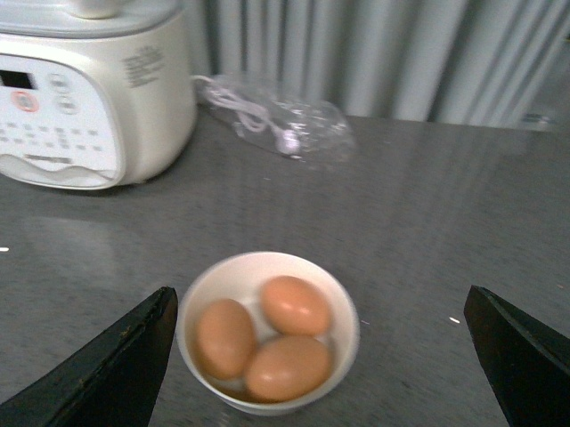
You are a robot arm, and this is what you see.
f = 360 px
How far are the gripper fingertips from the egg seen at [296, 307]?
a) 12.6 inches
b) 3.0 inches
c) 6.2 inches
c)
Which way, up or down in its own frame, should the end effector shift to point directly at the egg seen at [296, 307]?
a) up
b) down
b)
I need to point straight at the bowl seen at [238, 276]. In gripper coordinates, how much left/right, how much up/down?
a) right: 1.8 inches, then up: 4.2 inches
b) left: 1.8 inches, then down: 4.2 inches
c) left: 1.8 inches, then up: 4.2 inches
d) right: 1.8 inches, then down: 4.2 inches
b)
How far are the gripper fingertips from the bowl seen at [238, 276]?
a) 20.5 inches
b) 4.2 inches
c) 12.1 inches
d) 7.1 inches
d)
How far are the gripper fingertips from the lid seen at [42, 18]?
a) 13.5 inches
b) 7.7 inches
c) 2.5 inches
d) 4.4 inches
a)
